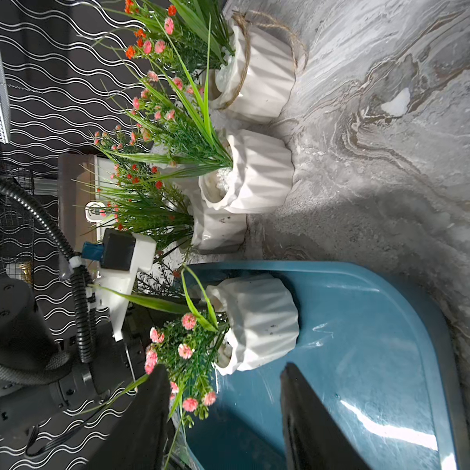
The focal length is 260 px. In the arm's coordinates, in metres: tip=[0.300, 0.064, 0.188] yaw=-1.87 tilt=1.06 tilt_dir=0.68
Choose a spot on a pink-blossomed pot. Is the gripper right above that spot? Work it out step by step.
Pink-blossomed pot: pixel (262, 98)
Going straight down, the gripper lands at: (428, 312)
Offset right in the picture ≈ -0.135 m
Offset up in the picture ≈ 0.197 m
Picture right, in the arm's axes = (cos(yaw), sin(yaw)) = (cos(-1.87), sin(-1.87)) = (-0.295, -0.956)
Picture up, in the arm's axes = (-sin(yaw), cos(yaw)) = (0.956, -0.295)
Move = offset right × picture right + offset up × picture up = -0.135 × (-0.295, -0.956) + 0.197 × (0.956, -0.295) = (0.228, 0.071) m
Goal = tip + move = (0.300, 0.064) + (0.228, 0.071) = (0.528, 0.135) m
Distance to move = √(0.228² + 0.071²) = 0.239 m
Lined up (within 0.02 m)? 0.239 ≥ 0.02, so no
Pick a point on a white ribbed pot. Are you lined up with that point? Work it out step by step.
White ribbed pot: pixel (256, 302)
Going straight down, the gripper lands at: (428, 312)
Offset right in the picture ≈ -0.126 m
Offset up in the picture ≈ -0.008 m (measured parallel to the ground, though from here the point appears above the landing spot)
Picture right, in the arm's axes = (cos(yaw), sin(yaw)) = (cos(-1.87), sin(-1.87)) = (-0.295, -0.956)
Picture up, in the arm's axes = (-sin(yaw), cos(yaw)) = (0.956, -0.295)
Move = offset right × picture right + offset up × picture up = -0.126 × (-0.295, -0.956) + (-0.008) × (0.956, -0.295) = (0.030, 0.123) m
Goal = tip + move = (0.300, 0.064) + (0.030, 0.123) = (0.330, 0.187) m
Distance to move = √(0.030² + 0.123²) = 0.127 m
Lined up (within 0.02 m)? 0.127 ≥ 0.02, so no
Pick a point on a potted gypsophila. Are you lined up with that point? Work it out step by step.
Potted gypsophila: pixel (241, 163)
Going straight down, the gripper lands at: (428, 312)
Offset right in the picture ≈ -0.129 m
Offset up in the picture ≈ 0.122 m
Picture right, in the arm's axes = (cos(yaw), sin(yaw)) = (cos(-1.87), sin(-1.87)) = (-0.295, -0.956)
Picture up, in the arm's axes = (-sin(yaw), cos(yaw)) = (0.956, -0.295)
Move = offset right × picture right + offset up × picture up = -0.129 × (-0.295, -0.956) + 0.122 × (0.956, -0.295) = (0.155, 0.087) m
Goal = tip + move = (0.300, 0.064) + (0.155, 0.087) = (0.455, 0.151) m
Distance to move = √(0.155² + 0.087²) = 0.178 m
Lined up (within 0.02 m)? 0.178 ≥ 0.02, so no
